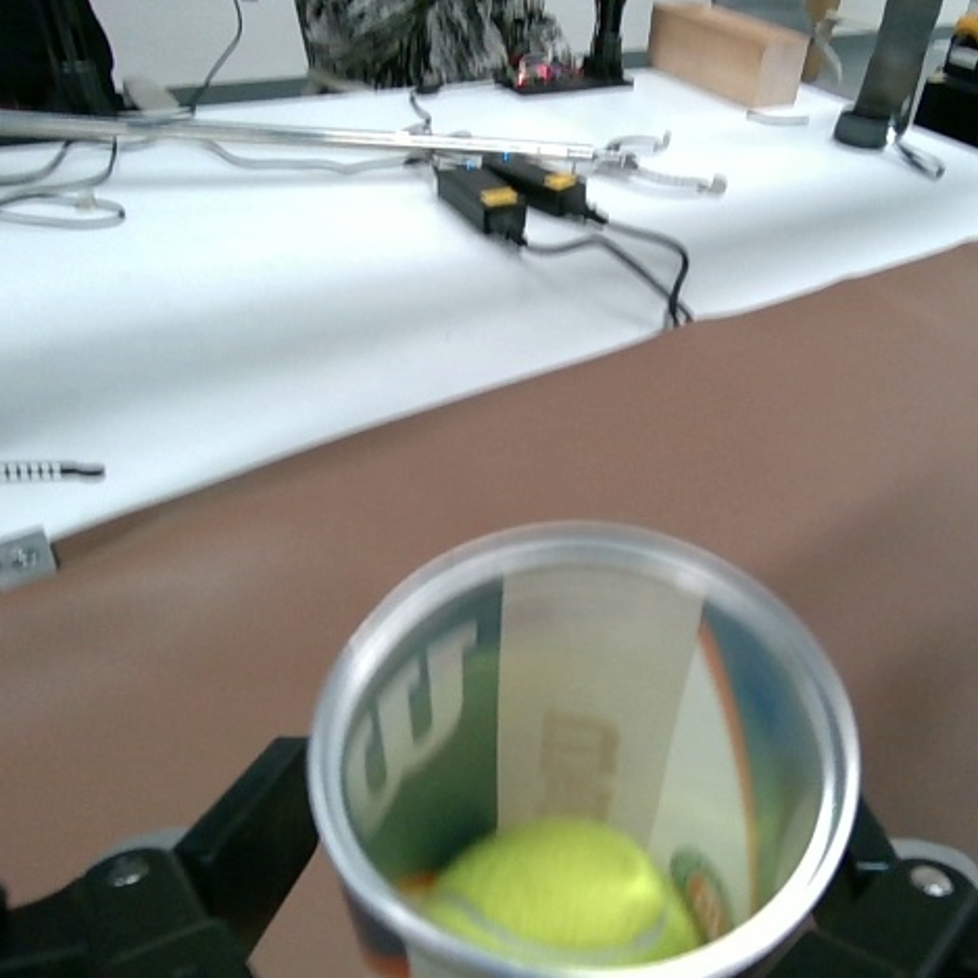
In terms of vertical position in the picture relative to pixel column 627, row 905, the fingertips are further up.
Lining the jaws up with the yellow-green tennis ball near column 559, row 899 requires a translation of 2 millimetres right and 11 millimetres down.
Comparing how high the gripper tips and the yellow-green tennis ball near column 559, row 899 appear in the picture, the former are higher.
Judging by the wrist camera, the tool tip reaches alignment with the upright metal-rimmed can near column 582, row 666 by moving up.
